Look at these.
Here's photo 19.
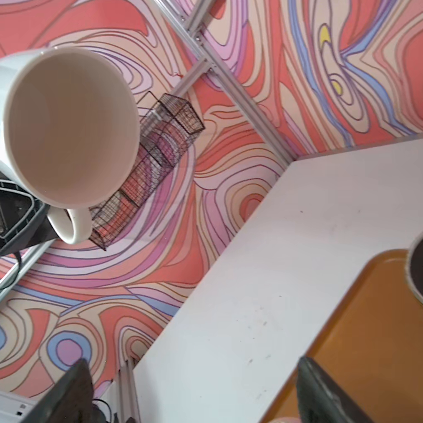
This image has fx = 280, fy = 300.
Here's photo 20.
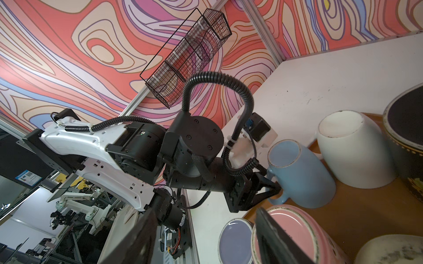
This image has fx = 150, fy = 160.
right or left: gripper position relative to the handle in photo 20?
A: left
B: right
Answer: A: left
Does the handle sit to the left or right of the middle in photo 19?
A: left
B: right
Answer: A: left
